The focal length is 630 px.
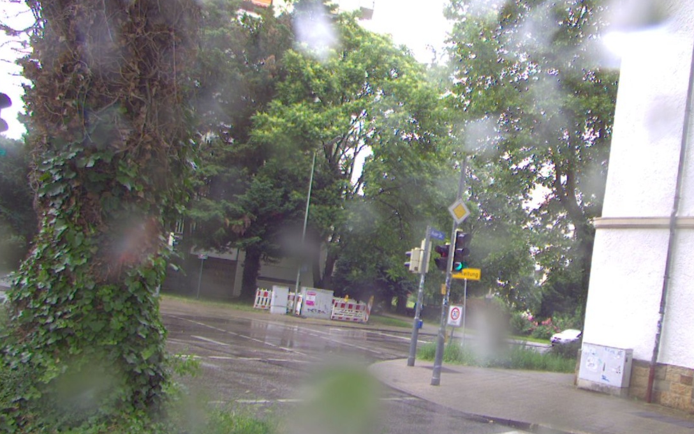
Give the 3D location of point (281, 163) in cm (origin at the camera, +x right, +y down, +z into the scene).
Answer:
(-334, -265, 3488)

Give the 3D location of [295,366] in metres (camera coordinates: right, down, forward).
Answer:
(-1.07, 2.96, 13.08)

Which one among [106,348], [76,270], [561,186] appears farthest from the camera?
[76,270]

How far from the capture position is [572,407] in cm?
1079

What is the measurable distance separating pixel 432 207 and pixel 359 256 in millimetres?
5726

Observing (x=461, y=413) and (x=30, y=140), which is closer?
(x=461, y=413)

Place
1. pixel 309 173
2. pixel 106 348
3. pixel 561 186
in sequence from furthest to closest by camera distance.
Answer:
pixel 309 173, pixel 561 186, pixel 106 348

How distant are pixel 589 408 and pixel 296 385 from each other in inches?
210

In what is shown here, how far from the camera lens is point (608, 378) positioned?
42.2 ft

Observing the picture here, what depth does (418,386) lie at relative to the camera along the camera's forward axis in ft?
40.6

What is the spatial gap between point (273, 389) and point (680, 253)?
881 centimetres

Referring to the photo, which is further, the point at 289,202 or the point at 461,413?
the point at 289,202

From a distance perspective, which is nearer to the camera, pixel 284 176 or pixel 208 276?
pixel 284 176

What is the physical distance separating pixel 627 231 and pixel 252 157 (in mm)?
25368

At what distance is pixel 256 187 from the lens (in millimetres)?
34305

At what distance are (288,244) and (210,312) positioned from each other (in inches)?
389

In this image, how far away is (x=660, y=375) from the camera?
12184mm

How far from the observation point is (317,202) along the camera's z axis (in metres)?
36.1

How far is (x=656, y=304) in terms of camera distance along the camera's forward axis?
12700mm

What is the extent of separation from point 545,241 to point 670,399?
989 centimetres

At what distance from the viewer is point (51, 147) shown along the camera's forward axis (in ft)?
113

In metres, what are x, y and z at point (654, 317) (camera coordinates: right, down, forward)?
(6.63, 2.03, 12.69)

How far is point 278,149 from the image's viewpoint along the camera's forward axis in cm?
3370
